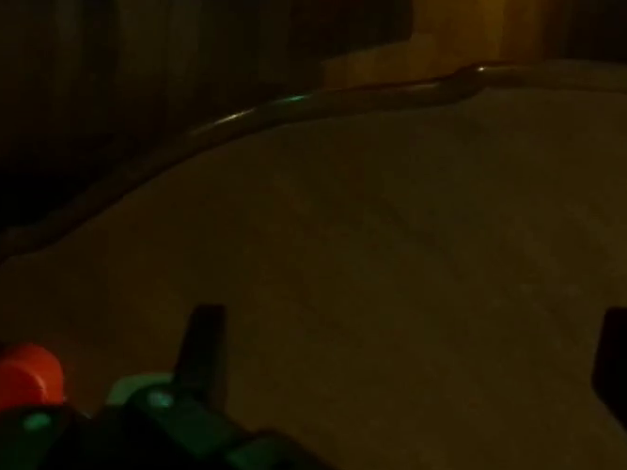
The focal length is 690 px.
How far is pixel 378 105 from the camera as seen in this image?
467 mm

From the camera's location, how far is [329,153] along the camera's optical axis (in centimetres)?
47.0

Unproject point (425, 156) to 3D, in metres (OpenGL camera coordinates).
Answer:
(0.074, 0.052, -0.469)

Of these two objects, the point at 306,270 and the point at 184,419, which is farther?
the point at 306,270

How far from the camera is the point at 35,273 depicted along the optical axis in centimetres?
48.3

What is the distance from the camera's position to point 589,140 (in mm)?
466

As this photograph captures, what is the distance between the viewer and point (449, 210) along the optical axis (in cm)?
47.4

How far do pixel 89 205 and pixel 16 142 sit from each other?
2.614 feet

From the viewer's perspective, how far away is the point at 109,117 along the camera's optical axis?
1171 mm

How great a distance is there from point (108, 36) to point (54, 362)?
80.6 cm

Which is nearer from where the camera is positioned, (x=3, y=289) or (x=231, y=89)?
(x=3, y=289)

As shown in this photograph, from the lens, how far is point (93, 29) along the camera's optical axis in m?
1.15

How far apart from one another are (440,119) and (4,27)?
3.118 ft

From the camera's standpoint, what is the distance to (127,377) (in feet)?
1.62

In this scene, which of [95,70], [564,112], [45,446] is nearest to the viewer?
[45,446]

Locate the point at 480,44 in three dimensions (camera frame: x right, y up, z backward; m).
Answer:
(0.274, 0.312, -1.166)

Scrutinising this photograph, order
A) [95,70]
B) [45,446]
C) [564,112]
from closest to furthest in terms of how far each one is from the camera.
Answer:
[45,446]
[564,112]
[95,70]

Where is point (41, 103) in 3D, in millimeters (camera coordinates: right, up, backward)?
(-465, 224, -1168)

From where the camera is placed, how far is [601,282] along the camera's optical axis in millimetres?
479

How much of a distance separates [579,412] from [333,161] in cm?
24.9

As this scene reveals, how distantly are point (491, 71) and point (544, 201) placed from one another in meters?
0.09

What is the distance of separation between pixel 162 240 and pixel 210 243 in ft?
0.11
